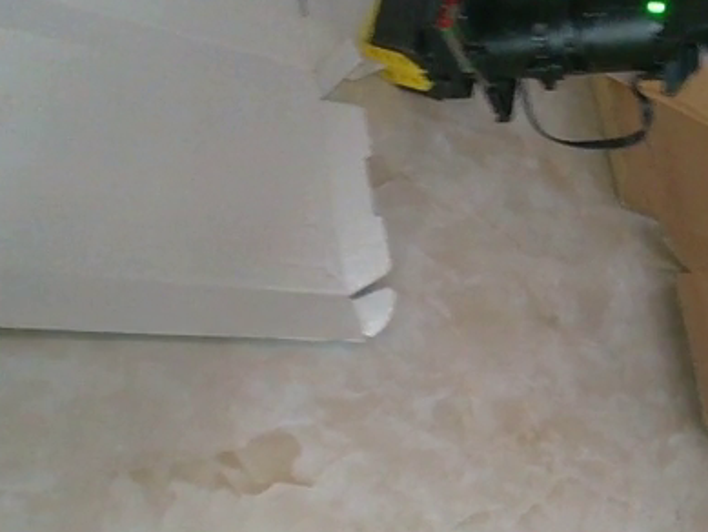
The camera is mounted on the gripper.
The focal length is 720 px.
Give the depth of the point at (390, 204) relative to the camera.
43.1 centimeters
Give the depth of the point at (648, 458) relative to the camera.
43.1 centimeters
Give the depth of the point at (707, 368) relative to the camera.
48.6 centimeters
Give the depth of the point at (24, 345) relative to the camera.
29.6 centimeters
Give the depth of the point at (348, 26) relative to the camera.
49.3 centimeters
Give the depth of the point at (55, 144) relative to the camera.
34.7 centimeters
